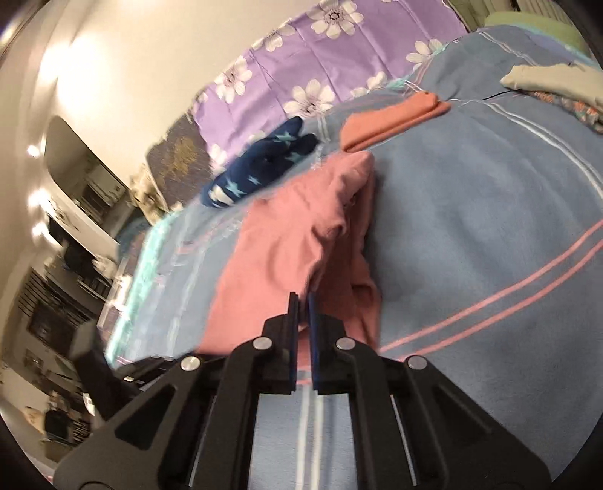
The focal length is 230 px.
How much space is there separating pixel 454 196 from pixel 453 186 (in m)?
0.015

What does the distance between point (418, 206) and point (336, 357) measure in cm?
18.0

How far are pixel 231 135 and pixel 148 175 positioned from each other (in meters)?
0.726

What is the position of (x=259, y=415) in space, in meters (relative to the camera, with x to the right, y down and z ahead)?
(-0.040, 0.165, 0.164)

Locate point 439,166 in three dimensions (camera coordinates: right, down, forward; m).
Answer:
(0.149, -0.078, 0.212)

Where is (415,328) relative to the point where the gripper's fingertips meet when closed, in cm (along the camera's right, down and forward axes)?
(8.1, 2.9, 1.5)

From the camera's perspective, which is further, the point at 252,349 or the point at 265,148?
the point at 265,148

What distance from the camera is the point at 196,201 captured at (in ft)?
2.902

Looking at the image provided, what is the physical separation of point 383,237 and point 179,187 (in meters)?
1.351

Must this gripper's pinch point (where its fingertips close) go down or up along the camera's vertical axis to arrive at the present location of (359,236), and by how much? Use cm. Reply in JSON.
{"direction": "up", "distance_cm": 3.8}

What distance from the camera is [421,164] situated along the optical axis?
0.232 metres

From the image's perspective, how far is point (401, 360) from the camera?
0.448ft

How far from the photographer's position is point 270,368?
0.227 feet

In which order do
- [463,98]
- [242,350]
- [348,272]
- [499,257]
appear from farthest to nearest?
[463,98] → [348,272] → [499,257] → [242,350]

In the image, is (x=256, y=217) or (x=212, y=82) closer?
(x=256, y=217)

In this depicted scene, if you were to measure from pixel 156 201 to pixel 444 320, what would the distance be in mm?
1638

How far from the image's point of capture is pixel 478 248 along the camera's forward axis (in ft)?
0.460

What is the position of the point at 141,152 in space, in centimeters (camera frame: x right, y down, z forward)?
(-118.9, -63.4, 130.8)

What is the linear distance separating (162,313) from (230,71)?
3.714 feet

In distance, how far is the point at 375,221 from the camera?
0.231m

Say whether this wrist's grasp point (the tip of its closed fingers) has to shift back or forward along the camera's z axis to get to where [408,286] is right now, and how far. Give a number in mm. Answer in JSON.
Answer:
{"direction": "forward", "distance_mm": 37}

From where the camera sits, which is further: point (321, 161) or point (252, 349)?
point (321, 161)

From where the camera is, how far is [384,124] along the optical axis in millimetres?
312

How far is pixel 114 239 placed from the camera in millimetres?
2307

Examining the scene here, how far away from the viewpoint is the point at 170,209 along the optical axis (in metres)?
1.320

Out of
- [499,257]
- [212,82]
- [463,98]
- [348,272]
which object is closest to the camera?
[499,257]

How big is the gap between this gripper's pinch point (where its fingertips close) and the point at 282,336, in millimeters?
44
